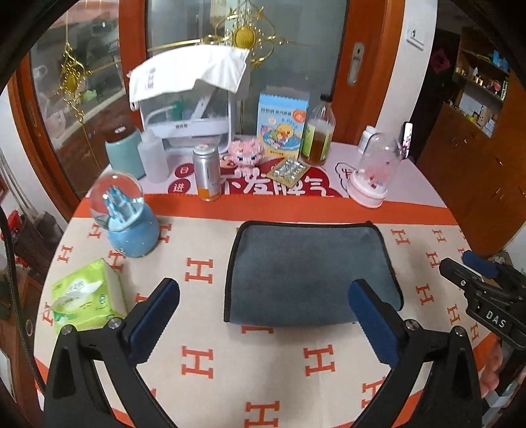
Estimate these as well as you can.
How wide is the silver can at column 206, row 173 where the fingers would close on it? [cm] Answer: approx. 5.1 cm
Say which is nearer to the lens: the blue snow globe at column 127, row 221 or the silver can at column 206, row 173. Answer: the blue snow globe
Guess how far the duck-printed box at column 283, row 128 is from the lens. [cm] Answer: approx. 48.2 cm
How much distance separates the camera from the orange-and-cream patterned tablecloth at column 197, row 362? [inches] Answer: approx. 8.8 in
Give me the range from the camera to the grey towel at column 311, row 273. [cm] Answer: approx. 31.5 cm
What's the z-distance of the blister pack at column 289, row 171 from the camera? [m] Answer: approx. 0.499 m
